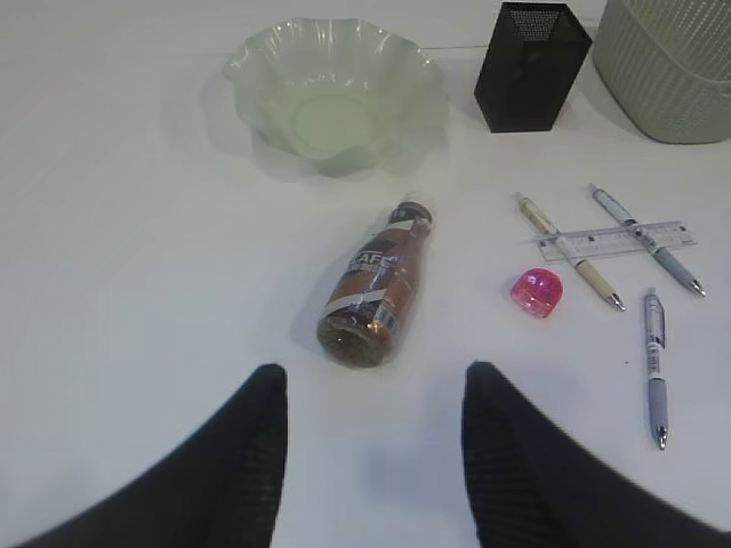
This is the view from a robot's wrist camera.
From the camera's point of view, does the plate at (330, 87) need to move closer or farther to get to the coffee?
=> closer
With fingers that open to 2 centimeters, is the coffee too wide for the gripper to close around it? Answer yes or no.
=> yes
Should the plate at (330, 87) go down or up in the frame in order to reach the coffee?
=> down
